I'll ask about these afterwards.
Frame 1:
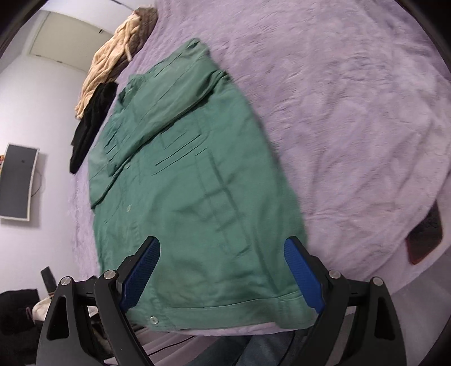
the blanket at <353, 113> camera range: 12.9 cm
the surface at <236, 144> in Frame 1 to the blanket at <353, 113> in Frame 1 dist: 13.7 cm
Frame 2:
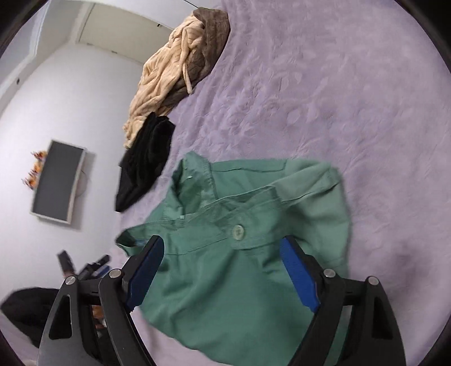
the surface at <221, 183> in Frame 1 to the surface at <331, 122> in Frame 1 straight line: 13.5 cm
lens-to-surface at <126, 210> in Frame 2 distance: 68.0 cm
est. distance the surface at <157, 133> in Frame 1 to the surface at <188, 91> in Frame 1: 9.4 cm
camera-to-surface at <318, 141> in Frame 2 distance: 18.0 cm
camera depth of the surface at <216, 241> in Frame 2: 24.4 cm
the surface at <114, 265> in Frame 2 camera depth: 66.2 cm
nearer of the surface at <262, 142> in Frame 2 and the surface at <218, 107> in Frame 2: the surface at <262, 142> in Frame 2
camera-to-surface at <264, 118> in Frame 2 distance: 24.9 cm
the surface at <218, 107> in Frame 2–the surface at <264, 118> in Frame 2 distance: 14.3 cm
